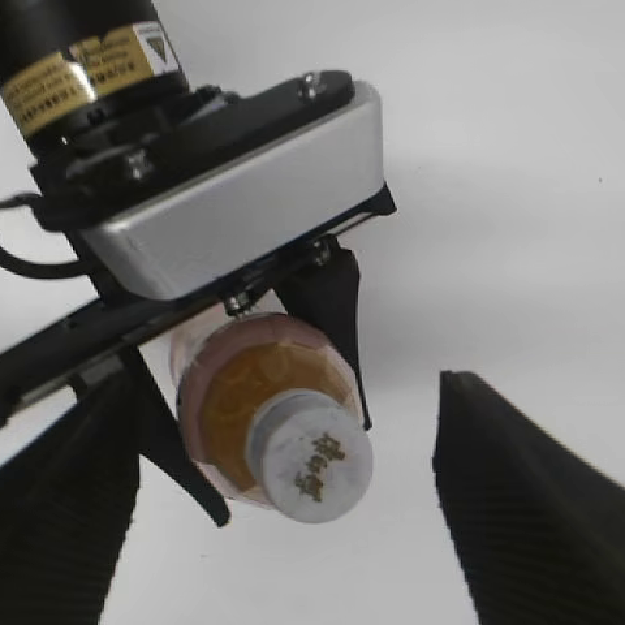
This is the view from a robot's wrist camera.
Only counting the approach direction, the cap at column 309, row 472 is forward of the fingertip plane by 3 centimetres.
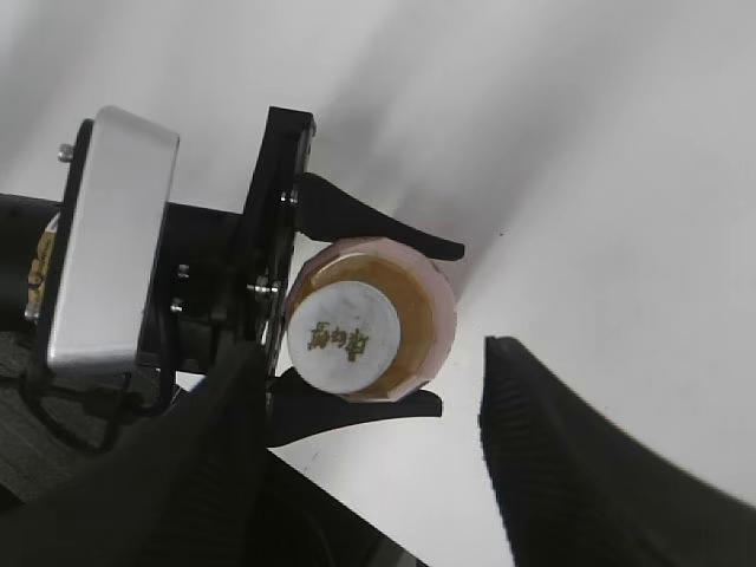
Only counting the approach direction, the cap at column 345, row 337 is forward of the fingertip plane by 4 centimetres.
